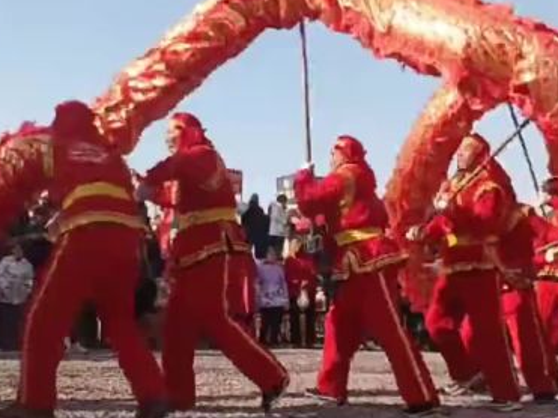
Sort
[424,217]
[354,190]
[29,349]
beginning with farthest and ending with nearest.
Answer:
[424,217], [354,190], [29,349]

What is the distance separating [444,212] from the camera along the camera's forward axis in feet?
24.4

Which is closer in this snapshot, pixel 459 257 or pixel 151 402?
pixel 151 402

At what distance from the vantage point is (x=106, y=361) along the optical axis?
11.2 m

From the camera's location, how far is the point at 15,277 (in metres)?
12.6

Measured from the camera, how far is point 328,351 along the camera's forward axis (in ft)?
23.1

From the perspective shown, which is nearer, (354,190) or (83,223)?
(83,223)

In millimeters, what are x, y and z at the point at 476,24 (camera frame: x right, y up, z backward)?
(1147, 1075, -6491)

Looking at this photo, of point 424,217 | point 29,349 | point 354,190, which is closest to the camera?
point 29,349

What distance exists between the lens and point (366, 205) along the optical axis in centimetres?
697

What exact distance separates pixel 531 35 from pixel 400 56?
93 centimetres

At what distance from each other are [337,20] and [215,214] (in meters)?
1.81

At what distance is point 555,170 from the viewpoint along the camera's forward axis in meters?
6.30

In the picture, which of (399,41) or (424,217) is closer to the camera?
(399,41)

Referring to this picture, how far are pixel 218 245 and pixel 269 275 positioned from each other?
26.4 feet

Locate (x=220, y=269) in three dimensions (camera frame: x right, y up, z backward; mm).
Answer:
(-339, -352, -6354)

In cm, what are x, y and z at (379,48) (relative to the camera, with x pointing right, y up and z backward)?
(64, 103, -709)

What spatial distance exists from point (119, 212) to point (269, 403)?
1.45m

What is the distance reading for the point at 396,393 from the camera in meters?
8.19

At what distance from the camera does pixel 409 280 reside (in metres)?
9.36

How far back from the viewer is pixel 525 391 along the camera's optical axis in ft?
27.6

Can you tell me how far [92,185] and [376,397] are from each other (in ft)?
9.49

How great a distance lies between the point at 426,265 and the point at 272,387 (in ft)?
11.1
